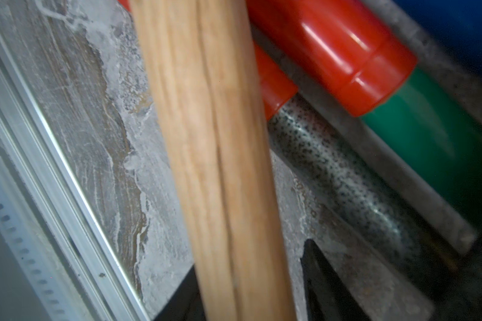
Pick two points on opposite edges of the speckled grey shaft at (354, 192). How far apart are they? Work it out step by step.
Actual size ≈ 7.3 cm
Opposite edges: (276, 113), (446, 284)
Size in the image = √((446 - 276)² + (284 - 113)²) = 241 px
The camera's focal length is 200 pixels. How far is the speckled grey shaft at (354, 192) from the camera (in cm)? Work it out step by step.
Depth = focal length × actual size / size in the image = 200 × 7.3 / 241 = 6.1 cm
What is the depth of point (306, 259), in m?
0.088
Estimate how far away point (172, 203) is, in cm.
12.7
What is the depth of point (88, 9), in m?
0.110
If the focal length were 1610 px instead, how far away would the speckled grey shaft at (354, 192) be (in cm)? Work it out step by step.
Depth = focal length × actual size / size in the image = 1610 × 7.3 / 241 = 48.8 cm
